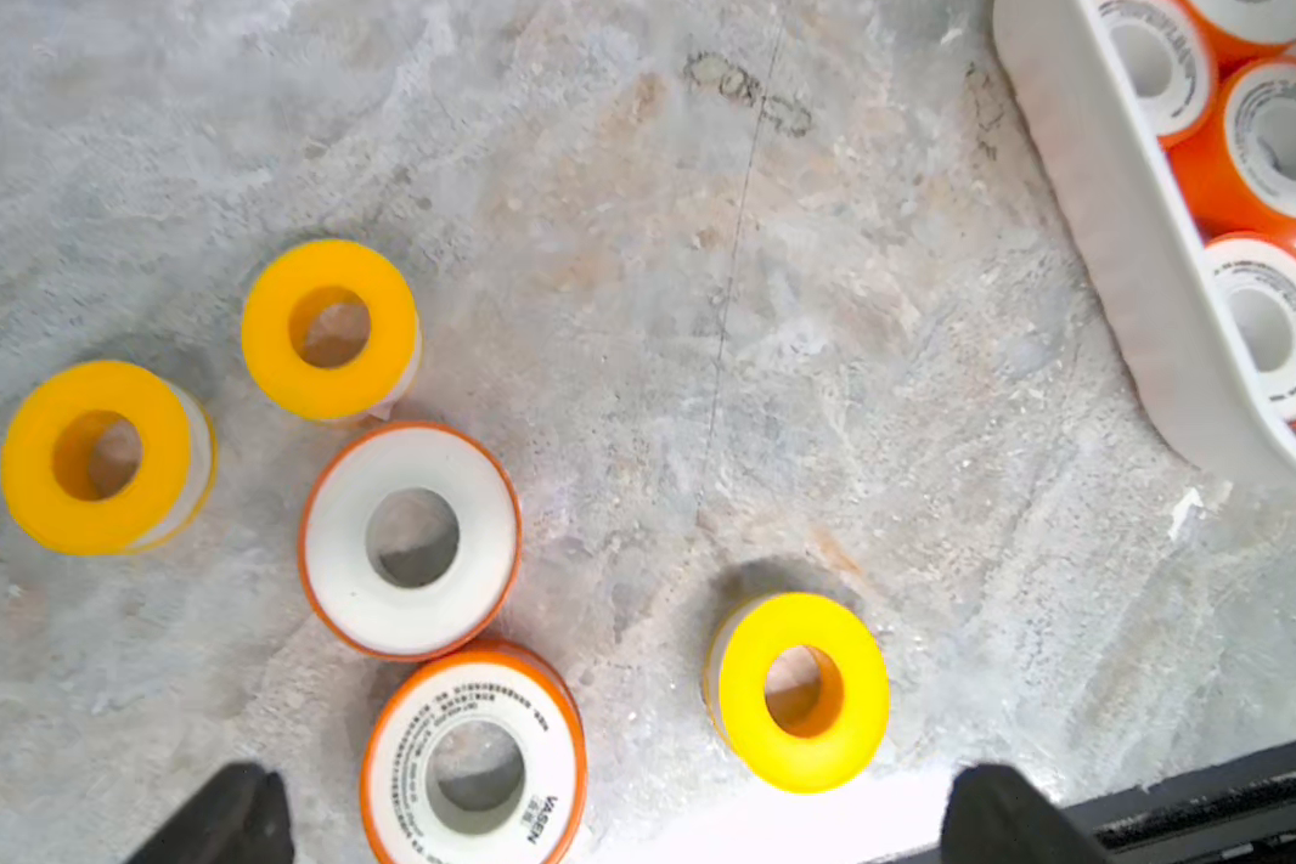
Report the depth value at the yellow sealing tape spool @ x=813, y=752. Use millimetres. 271
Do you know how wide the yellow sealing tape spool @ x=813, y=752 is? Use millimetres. 60
